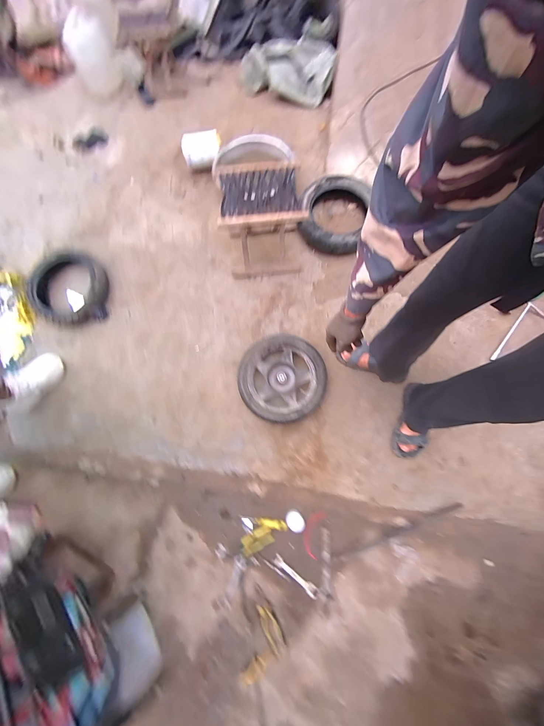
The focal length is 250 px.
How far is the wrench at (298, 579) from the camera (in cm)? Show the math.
Edges: (273, 559), (318, 596)
Physical size across the view ≈ 20.6 cm
Size in the image = sqrt((318 - 273)^2 + (596 - 559)^2) = 58 px
Distance = focal length * physical size / size in the image = 250 * 20.6 / 58 = 88.8 cm
